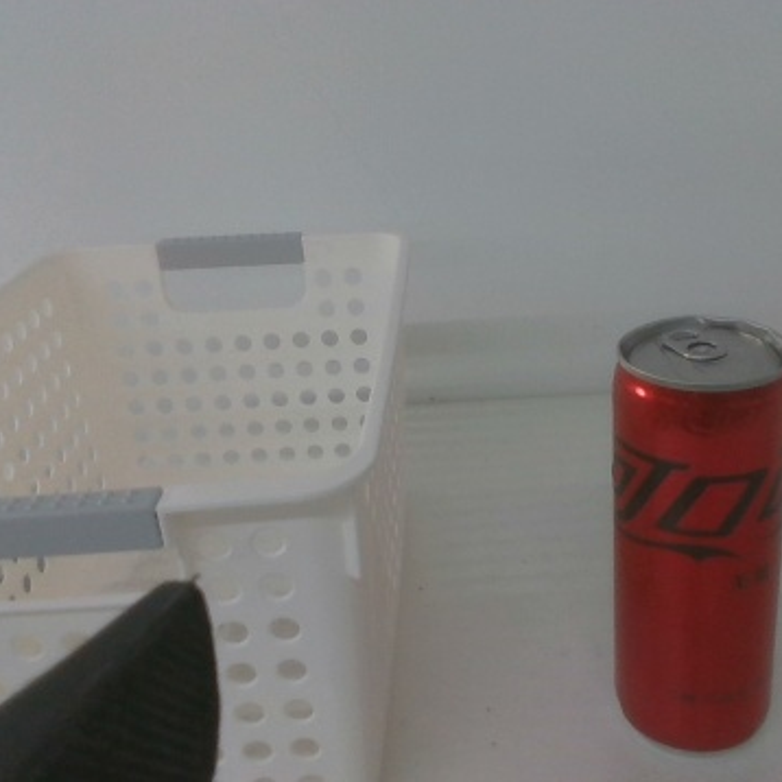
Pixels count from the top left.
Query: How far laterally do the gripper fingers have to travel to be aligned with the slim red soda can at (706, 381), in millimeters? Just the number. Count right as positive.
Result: 59
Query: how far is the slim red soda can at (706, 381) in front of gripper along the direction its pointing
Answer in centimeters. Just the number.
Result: 16.2
